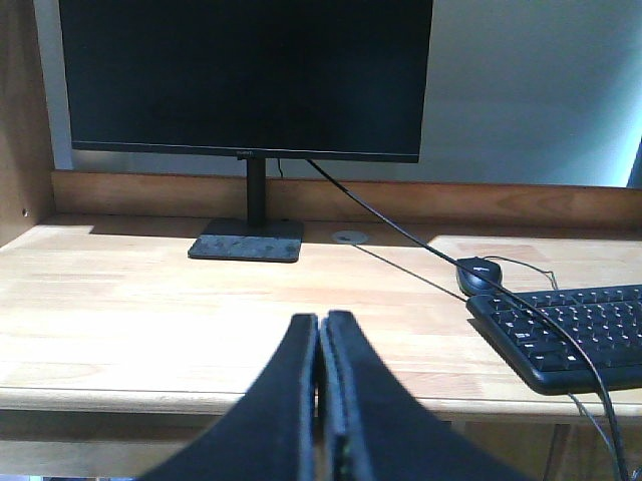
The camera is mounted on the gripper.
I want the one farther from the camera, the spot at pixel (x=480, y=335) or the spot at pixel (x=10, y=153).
The spot at pixel (x=10, y=153)
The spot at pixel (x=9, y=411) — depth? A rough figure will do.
0.49 metres
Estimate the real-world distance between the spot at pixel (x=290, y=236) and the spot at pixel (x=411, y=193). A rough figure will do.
0.29 metres
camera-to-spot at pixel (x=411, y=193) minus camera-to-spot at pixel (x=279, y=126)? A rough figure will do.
0.25 metres
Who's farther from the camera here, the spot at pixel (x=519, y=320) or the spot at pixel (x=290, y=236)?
The spot at pixel (x=290, y=236)
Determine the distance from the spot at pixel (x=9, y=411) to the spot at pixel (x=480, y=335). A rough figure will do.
0.51 metres
